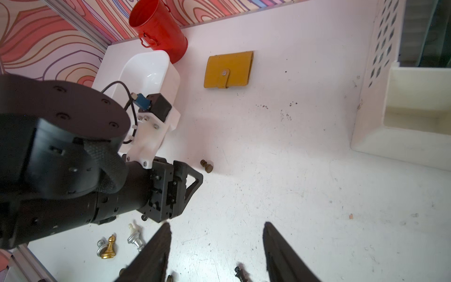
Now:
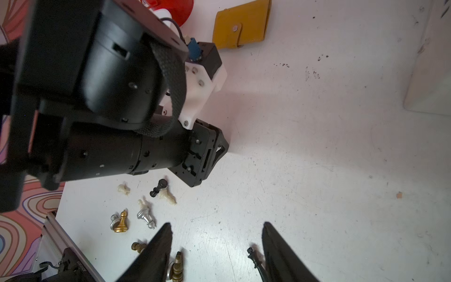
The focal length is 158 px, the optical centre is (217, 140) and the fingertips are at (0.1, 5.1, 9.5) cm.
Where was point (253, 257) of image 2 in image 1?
[239, 275]
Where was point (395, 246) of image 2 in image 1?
[350, 258]
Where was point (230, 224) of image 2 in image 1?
[219, 245]
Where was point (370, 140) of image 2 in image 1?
[329, 172]
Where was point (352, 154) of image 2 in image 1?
[317, 183]
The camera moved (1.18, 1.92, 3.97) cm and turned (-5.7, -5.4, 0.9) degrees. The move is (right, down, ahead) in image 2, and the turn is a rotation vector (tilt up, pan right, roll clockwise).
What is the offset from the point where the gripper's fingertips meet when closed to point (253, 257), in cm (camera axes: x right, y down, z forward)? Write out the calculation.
Match in image 1: (239, 275)
Lens distortion: small
With the camera's turn undone = (239, 275) rotated by (5.7, 5.4, -0.9) degrees = (254, 251)
Disparity in y = 251 - 257 = -6 px, too small to triangulate
Depth by eye ≈ 21.6 cm
Right of the camera ≈ 4.9 cm
Down from the camera ≈ 14.9 cm
From the fingertips = (right, down, depth) - fingertips = (4.9, 14.9, 21.6) - (0.1, 5.1, 9.5) = (4.8, 9.8, 12.1) cm
Between the fingers? no
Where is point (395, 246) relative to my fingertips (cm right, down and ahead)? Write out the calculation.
Match in image 1: (350, 258)
Lens distortion: small
With the camera's turn undone = (350, 258) rotated by (5.7, 5.4, -0.9) degrees = (369, 242)
Disparity in x = 369 - 395 = -26 px
Pixels from centre = 369 - 217 = 152 px
Depth = (focal length · move right - pixels from centre · move ahead) / disparity = (158 · 1.18 - 152 · 3.97) / (-26) = (186.44 - 603.44) / (-26) = -417 / (-26) = 16.0 cm
Right of the camera ≈ 18.1 cm
Down from the camera ≈ 10.0 cm
From the fingertips = (right, down, depth) - fingertips = (18.1, 10.0, 16.0) - (0.1, 5.1, 9.5) = (18.0, 4.9, 6.5) cm
Between the fingers? no
